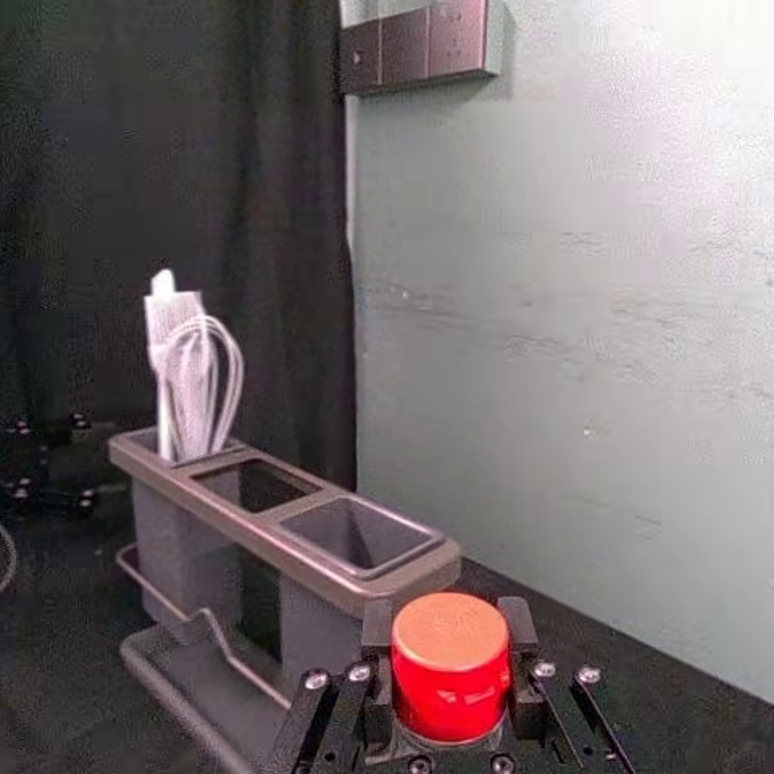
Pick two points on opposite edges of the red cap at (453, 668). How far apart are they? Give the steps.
Real size ≈ 2.5 cm
Opposite edges: (392, 668), (511, 668)
Size in pixels = 511 − 392 = 119 px
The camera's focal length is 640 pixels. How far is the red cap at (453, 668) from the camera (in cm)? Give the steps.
Distance from the camera = focal length × real size / size in pixels = 640 × 2.5 / 119 = 13.4 cm
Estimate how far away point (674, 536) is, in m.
0.736
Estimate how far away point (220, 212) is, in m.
0.925
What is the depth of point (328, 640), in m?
0.276
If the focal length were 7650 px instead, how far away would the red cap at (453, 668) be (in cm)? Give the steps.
Distance from the camera = focal length × real size / size in pixels = 7650 × 2.5 / 119 = 160.7 cm
